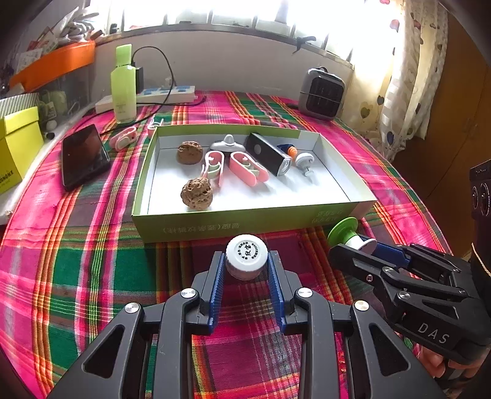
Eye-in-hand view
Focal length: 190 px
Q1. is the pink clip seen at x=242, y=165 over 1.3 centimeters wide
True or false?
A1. true

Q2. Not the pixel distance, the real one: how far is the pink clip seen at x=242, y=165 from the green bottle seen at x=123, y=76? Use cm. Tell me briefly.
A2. Around 28.2 centimeters, point to point.

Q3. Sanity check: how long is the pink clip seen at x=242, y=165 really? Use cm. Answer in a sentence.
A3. I make the pink clip seen at x=242, y=165 about 4.8 centimeters.

